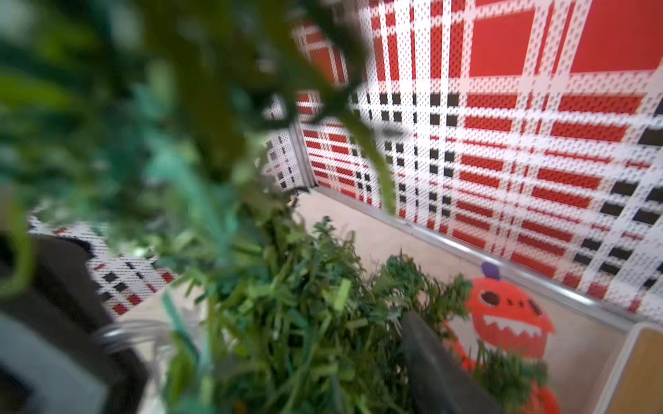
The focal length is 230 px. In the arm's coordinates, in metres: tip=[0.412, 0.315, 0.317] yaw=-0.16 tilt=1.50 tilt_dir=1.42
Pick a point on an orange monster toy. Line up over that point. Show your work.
Orange monster toy: at (509, 319)
Going straight down, the gripper lands: below the image
Error right in the image ≈ 0.182 m
Error up in the image ≈ 0.121 m
Image right, in the arm's axes = (cos(yaw), sin(yaw)) = (cos(-0.16), sin(-0.16)) = (0.987, -0.159)
Image up, in the arm's axes = (-sin(yaw), cos(yaw)) = (0.159, 0.987)
Move = error right × image right + error up × image up = 0.182 × (0.987, -0.159) + 0.121 × (0.159, 0.987) = (0.199, 0.090) m
New position = tip + move = (0.412, 0.315) + (0.199, 0.090) = (0.611, 0.405) m
Length of the move = √(0.199² + 0.090²) = 0.218 m
Already lined up (within 0.02 m)? 0.218 ≥ 0.02, so no
